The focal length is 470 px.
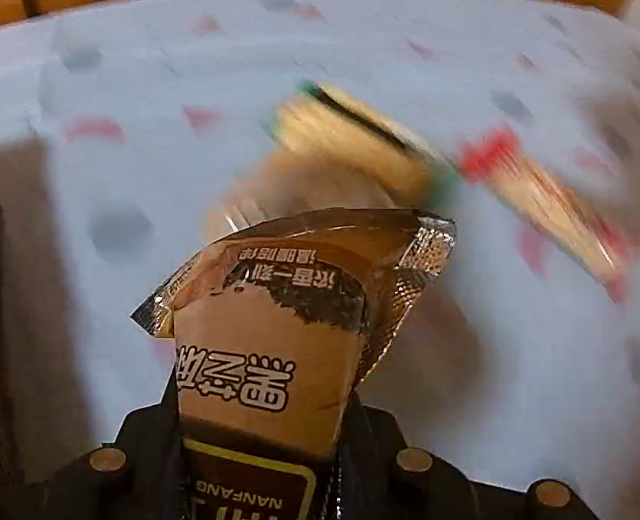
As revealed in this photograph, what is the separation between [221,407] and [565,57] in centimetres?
46.2

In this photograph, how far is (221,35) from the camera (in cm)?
32.2

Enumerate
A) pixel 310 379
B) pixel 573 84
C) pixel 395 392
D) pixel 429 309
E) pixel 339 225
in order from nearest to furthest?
1. pixel 310 379
2. pixel 339 225
3. pixel 395 392
4. pixel 429 309
5. pixel 573 84

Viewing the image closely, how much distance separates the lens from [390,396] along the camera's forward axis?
0.639ft

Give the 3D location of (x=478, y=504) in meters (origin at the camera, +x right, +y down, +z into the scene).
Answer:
(0.027, 0.040, 0.068)

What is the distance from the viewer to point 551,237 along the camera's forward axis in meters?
0.26

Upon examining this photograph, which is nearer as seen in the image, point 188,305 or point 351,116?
point 188,305

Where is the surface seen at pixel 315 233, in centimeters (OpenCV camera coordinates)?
(-0.1, -0.7, 11.9)

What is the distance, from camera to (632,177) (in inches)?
12.11

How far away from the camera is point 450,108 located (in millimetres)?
309

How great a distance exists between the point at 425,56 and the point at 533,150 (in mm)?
114

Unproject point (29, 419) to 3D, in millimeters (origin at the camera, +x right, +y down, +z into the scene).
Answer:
(-119, 69, 162)

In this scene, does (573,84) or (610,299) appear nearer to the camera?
(610,299)

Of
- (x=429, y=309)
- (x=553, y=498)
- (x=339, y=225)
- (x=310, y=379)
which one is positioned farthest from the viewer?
(x=429, y=309)

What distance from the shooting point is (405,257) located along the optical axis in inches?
4.62

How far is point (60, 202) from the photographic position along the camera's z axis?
0.729ft

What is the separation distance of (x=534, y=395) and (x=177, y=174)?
21.6 centimetres

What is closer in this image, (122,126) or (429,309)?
(429,309)

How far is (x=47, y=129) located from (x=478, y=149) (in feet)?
0.88

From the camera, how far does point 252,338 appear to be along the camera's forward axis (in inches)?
3.94

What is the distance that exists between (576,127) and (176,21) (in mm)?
331

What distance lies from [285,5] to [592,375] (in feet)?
1.17

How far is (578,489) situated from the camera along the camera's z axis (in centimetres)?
17.8
